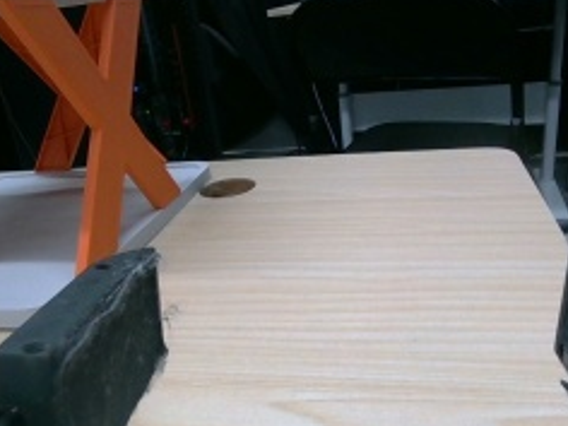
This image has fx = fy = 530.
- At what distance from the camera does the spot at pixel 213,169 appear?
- 52.2 cm
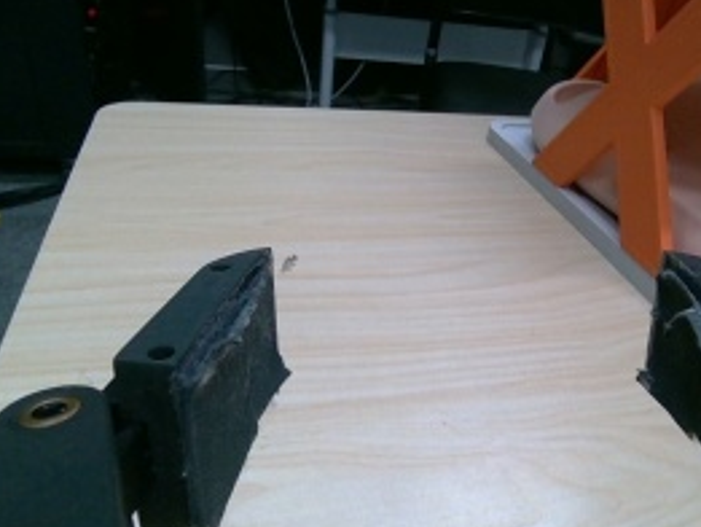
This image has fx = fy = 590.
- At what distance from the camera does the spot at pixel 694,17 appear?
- 25.0 cm
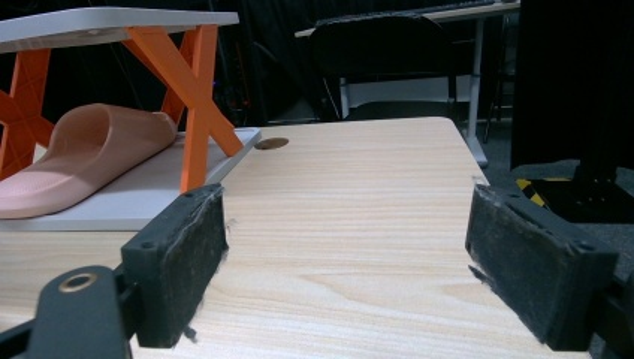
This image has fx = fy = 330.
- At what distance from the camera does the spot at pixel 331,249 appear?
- 23.5 cm
